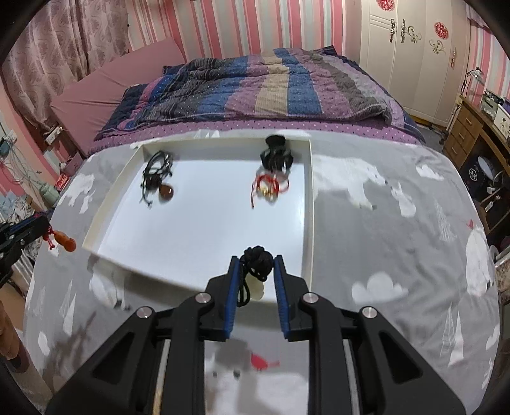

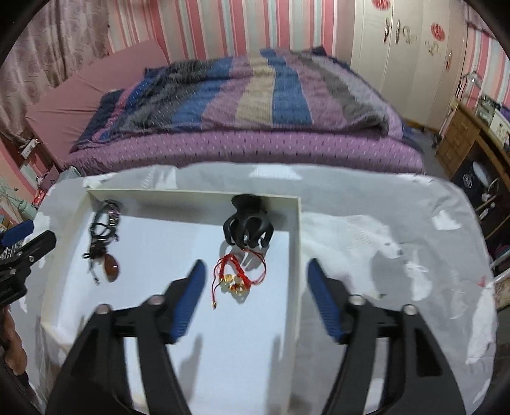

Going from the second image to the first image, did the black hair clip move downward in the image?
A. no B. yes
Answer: A
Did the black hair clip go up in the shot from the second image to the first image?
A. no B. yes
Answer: B
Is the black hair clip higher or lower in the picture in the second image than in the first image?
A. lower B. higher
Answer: A
